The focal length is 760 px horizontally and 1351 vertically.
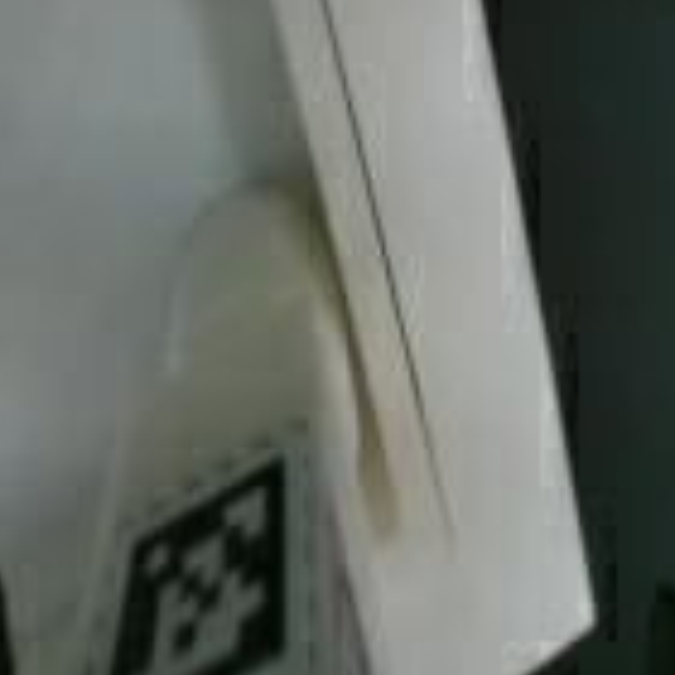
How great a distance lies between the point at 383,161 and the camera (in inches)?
4.59

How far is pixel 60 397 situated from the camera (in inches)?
5.88

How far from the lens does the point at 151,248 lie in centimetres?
14.4

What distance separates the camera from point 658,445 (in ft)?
0.560

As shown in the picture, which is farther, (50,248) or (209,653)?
(50,248)

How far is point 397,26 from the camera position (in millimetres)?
112

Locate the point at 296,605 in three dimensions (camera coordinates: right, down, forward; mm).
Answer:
(-4, 16, 80)

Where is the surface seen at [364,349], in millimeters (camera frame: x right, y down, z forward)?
(4, 1, 124)

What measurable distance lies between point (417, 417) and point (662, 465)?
7.1 centimetres

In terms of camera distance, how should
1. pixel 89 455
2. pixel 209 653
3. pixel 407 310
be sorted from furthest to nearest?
1. pixel 89 455
2. pixel 407 310
3. pixel 209 653

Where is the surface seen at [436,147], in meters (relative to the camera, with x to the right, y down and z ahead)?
(0.015, -0.016, 0.117)

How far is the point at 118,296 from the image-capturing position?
0.477 feet

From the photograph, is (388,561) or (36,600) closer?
(388,561)

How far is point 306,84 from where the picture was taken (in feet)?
0.368

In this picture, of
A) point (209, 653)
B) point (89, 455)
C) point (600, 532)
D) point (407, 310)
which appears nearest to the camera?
point (209, 653)

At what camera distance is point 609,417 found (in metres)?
0.168

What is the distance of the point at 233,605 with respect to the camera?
0.270ft

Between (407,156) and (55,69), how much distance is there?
6.5 cm

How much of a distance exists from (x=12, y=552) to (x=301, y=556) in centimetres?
9.8

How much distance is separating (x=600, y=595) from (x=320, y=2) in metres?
0.110

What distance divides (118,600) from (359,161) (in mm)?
51

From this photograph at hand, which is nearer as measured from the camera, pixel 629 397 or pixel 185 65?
pixel 185 65
